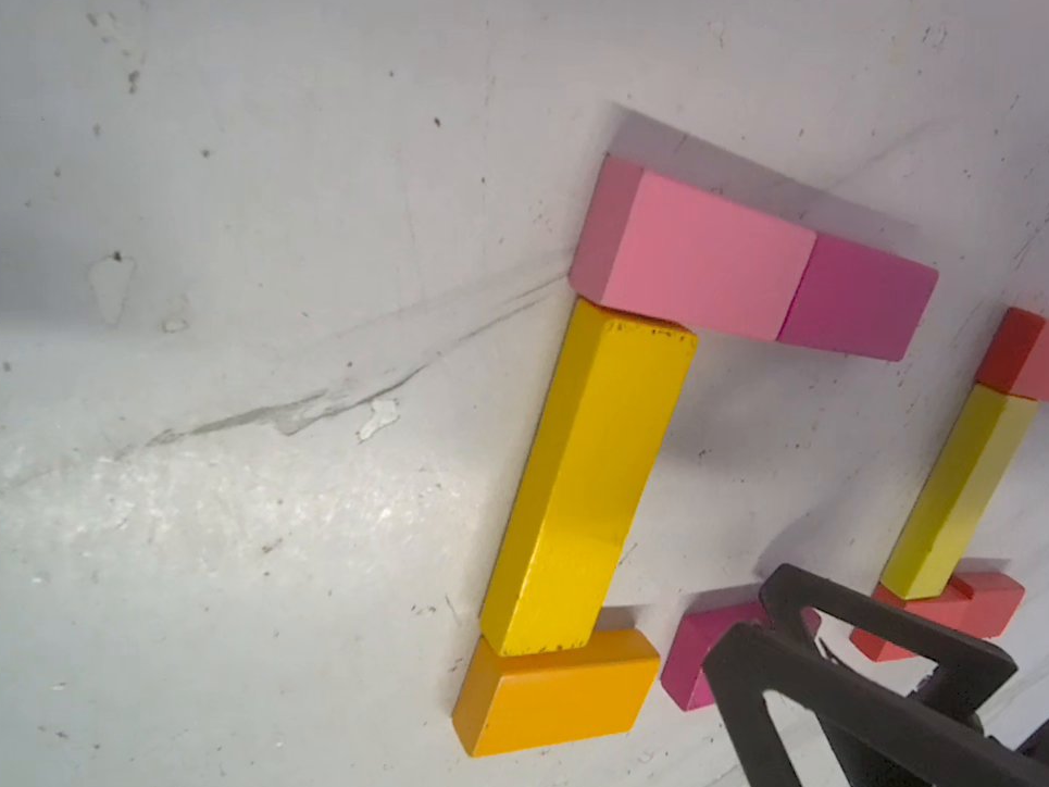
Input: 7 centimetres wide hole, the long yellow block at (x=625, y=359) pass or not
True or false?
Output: True.
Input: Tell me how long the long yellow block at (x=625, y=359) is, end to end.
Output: 9.0 centimetres.
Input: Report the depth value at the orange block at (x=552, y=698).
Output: 21.2 centimetres.
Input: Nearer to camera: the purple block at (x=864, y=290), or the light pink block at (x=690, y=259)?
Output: The light pink block.
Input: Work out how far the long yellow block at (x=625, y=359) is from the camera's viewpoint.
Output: 17.3 centimetres.
